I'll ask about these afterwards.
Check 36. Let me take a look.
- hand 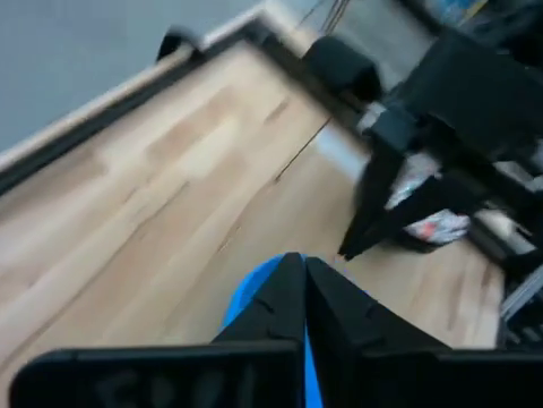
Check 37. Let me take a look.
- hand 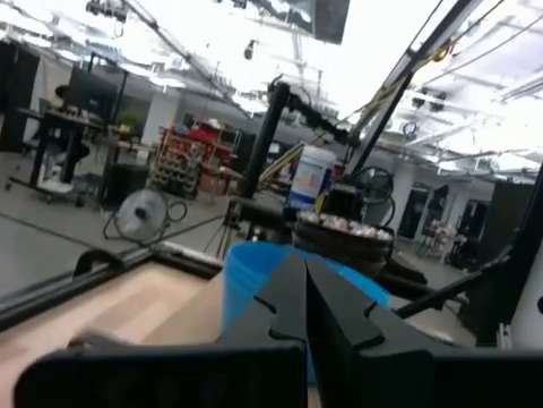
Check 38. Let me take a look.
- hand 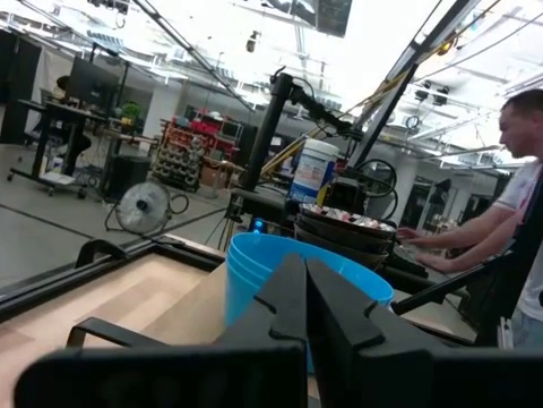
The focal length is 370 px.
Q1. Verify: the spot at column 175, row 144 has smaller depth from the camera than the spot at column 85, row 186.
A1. No.

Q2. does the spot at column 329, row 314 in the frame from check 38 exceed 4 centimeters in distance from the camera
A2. Yes.

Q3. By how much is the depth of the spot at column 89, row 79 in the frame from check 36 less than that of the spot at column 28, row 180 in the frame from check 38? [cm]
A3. 208.2 centimeters.

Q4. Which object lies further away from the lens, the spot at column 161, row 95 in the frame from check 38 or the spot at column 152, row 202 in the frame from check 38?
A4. The spot at column 161, row 95 in the frame from check 38.

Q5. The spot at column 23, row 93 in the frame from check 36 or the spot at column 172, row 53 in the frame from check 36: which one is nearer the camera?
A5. The spot at column 172, row 53 in the frame from check 36.

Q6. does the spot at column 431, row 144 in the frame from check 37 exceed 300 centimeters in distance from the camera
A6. Yes.

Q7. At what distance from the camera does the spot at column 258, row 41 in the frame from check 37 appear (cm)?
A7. Around 489.9 centimeters.

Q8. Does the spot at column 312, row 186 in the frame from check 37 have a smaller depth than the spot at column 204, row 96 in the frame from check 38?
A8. Yes.

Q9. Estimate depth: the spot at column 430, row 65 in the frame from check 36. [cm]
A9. Around 19.0 centimeters.

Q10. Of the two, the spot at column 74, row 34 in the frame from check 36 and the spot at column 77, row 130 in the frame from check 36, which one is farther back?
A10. The spot at column 74, row 34 in the frame from check 36.

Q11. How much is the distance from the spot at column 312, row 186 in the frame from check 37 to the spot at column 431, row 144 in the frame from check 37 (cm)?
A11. Around 421.9 centimeters.

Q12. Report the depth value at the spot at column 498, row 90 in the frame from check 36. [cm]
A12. Around 17.2 centimeters.

